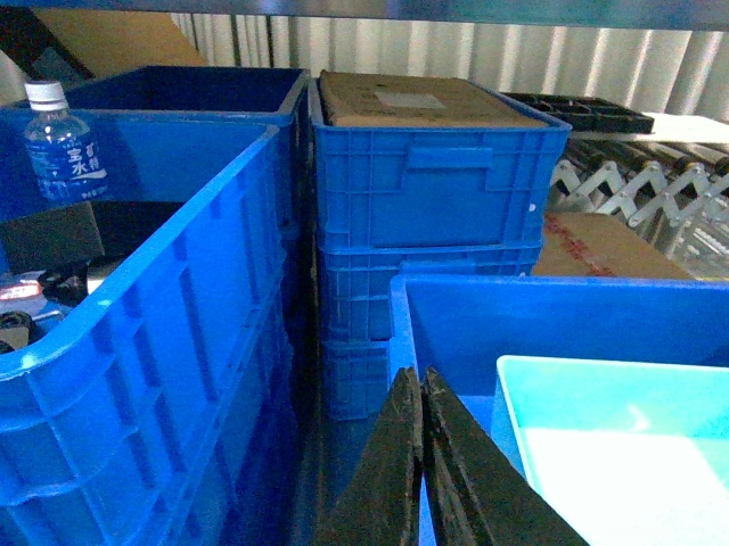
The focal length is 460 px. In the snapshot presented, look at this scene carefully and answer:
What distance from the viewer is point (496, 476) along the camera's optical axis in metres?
0.069

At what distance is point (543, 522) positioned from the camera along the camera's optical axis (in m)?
0.062

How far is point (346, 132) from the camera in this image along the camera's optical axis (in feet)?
1.756

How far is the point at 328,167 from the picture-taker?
0.553 m

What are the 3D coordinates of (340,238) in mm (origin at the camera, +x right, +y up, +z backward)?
(-47, 61, -597)

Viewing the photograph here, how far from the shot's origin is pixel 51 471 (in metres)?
0.196

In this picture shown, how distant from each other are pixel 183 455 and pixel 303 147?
1.522 ft

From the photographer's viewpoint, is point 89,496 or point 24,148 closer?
point 89,496

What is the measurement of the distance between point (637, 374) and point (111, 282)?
0.491 meters

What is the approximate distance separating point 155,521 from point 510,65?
1.619 m

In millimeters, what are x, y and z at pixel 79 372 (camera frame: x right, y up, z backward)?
(-123, -36, -191)

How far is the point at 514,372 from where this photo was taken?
0.486 meters

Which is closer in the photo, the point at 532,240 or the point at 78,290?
the point at 78,290

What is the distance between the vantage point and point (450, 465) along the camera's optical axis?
7.8 centimetres

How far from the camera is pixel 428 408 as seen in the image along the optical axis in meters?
0.089

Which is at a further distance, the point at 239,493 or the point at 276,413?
the point at 276,413

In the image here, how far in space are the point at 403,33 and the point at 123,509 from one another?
1.512 metres
